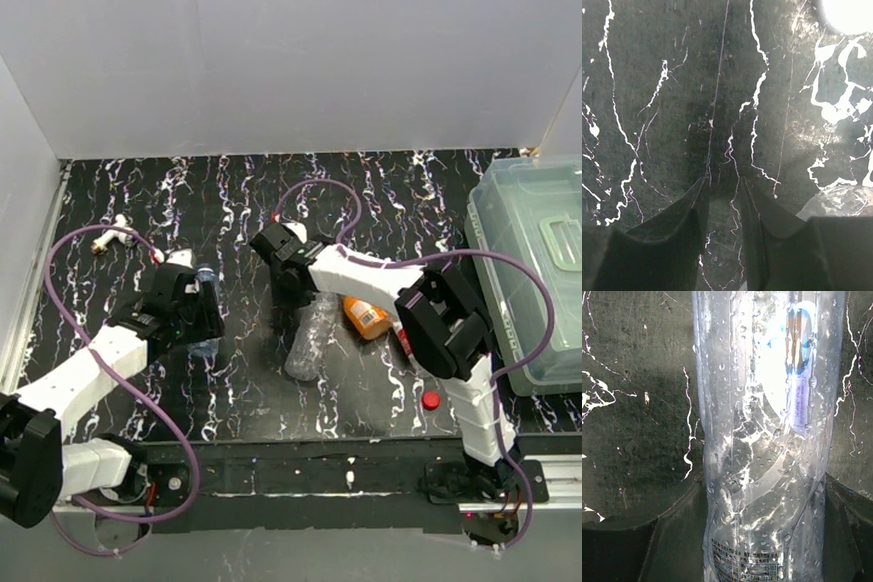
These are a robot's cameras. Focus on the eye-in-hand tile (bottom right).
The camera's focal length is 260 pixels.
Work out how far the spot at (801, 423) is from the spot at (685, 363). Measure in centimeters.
I'd say 11.2 centimeters.
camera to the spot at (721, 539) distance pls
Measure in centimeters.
It's 10.7 centimeters away.
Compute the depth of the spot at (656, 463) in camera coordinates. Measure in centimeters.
Close to 19.4 centimeters.
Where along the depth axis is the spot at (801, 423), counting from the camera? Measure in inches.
Roughly 3.7 inches.
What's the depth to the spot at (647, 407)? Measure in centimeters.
Somewhere near 18.4 centimeters.
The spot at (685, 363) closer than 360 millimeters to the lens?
Yes
